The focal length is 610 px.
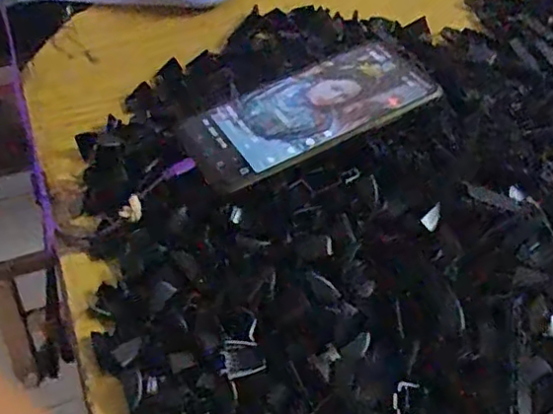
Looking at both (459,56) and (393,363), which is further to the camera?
(459,56)

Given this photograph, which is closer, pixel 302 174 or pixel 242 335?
pixel 242 335

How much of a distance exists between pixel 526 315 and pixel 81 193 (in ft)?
0.921

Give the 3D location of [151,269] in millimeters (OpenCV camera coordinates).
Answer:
(-73, 37, 361)

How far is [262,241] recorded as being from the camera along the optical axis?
0.351 metres

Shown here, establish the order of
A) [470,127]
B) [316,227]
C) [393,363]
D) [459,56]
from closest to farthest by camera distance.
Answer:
[393,363] → [316,227] → [470,127] → [459,56]

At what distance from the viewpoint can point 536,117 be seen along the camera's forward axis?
419 mm

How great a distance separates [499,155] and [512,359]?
0.135 meters

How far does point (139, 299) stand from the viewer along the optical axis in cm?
35.1

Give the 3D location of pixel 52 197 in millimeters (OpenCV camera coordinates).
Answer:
(-149, -6, 409)

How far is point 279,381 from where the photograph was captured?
31.1 centimetres

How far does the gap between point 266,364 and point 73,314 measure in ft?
0.391

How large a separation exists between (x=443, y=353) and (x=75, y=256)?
22.3 cm

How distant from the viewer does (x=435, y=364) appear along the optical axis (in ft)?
1.002

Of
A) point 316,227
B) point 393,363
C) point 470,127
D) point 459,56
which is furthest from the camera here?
point 459,56

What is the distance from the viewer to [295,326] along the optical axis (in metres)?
0.319

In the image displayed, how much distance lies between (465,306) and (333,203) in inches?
3.63

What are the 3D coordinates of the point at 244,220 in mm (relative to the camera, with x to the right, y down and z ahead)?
(-19, 8, 359)

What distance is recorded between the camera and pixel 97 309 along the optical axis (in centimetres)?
35.2

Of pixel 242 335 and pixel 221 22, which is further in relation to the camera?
pixel 221 22

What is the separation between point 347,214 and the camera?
1.155ft

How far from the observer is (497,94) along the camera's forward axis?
434mm

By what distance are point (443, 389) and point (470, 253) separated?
0.259 ft
